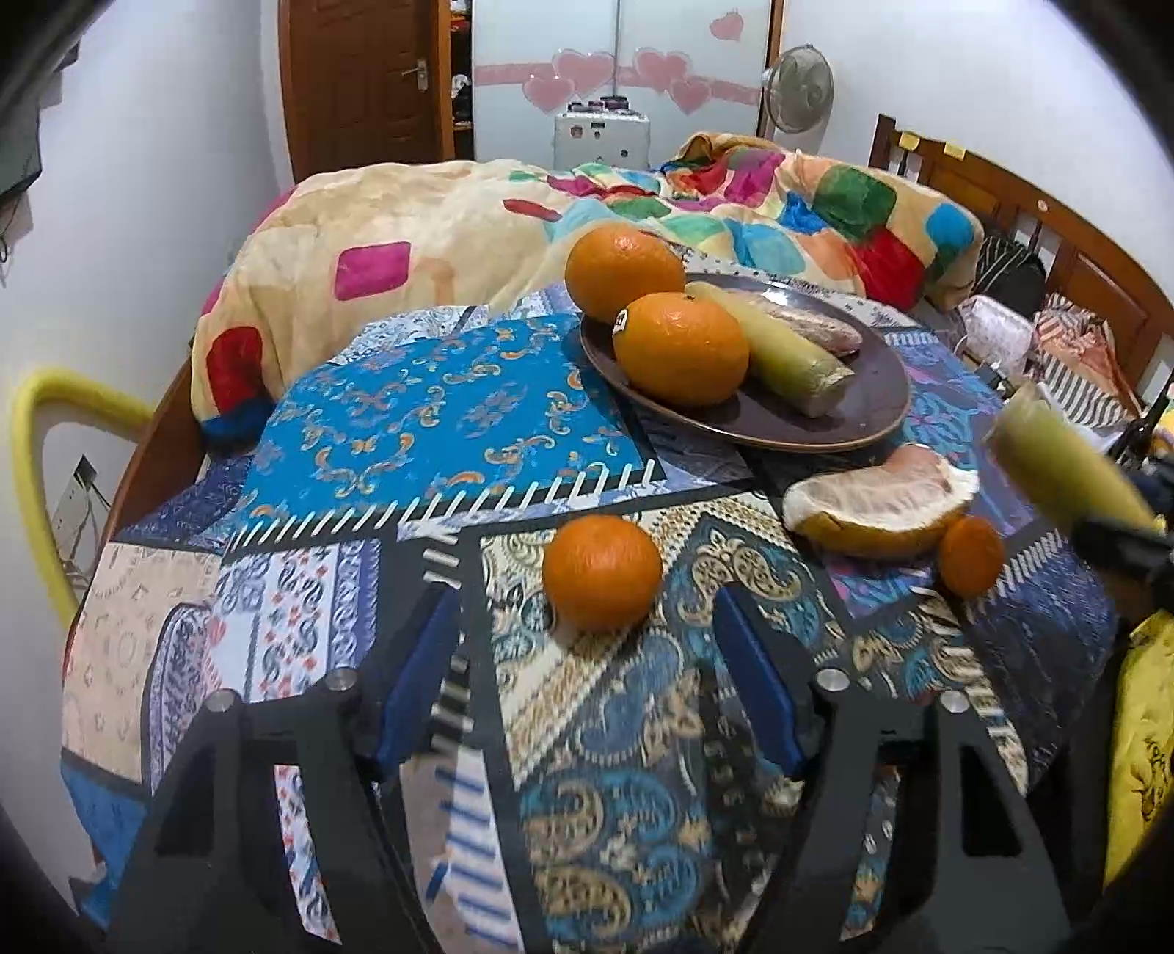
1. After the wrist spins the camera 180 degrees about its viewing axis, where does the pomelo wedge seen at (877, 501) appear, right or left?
Left
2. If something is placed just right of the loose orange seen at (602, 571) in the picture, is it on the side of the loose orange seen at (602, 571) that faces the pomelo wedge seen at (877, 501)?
Yes
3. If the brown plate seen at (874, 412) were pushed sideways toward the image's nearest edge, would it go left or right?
Right
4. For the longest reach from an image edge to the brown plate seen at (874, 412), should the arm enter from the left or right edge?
Left
